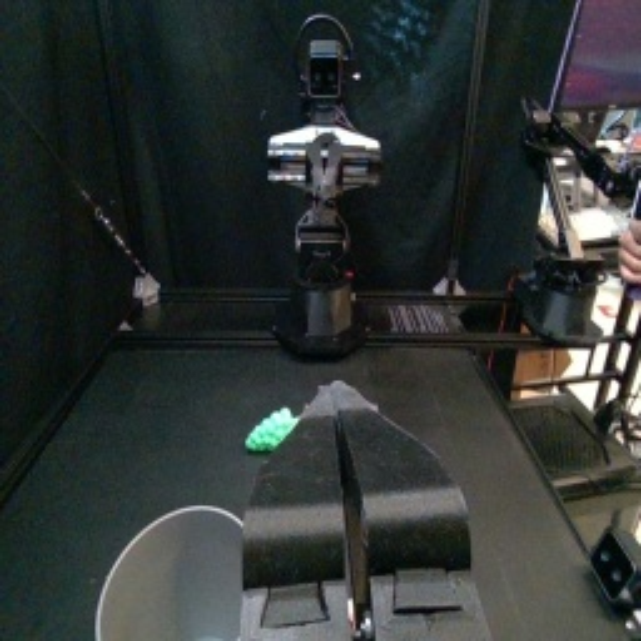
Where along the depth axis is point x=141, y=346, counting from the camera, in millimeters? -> Estimated at 852 millimeters.
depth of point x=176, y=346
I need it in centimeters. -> I'd estimate 84.4 centimeters.
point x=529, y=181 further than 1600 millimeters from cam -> No
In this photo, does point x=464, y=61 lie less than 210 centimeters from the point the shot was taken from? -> Yes
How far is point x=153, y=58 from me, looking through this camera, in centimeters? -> Somewhere near 90.1 centimeters.
